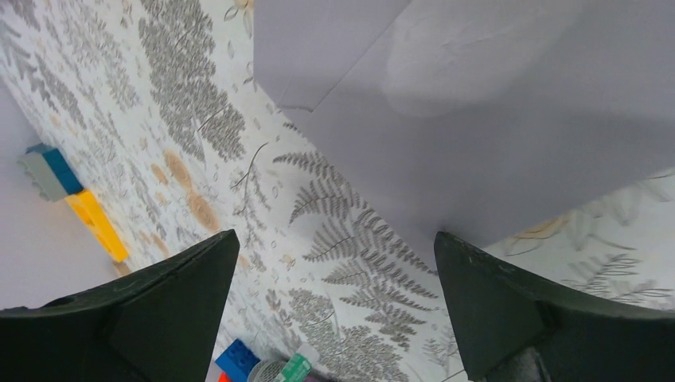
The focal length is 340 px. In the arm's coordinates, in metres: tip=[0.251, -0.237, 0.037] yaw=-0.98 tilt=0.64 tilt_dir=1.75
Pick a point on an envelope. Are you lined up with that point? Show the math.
Envelope: at (485, 113)
Where the gripper would land if lowered vertically: (366, 205)
Gap right in the picture ≈ 0.043 m
Gap up in the picture ≈ 0.059 m
Picture right, in the arm's axes = (cos(yaw), sin(yaw)) = (cos(-0.98), sin(-0.98)) = (0.557, -0.830)
Picture up, in the arm's axes = (-sin(yaw), cos(yaw)) = (0.830, 0.557)
Move = gap right × picture right + gap up × picture up = 0.043 × (0.557, -0.830) + 0.059 × (0.830, 0.557) = (0.073, -0.003) m
Target = tip + move = (0.251, -0.237) + (0.073, -0.003) = (0.324, -0.240) m
Length of the move = √(0.073² + (-0.003)²) = 0.073 m
Lined up (within 0.02 m)? 0.073 ≥ 0.02, so no
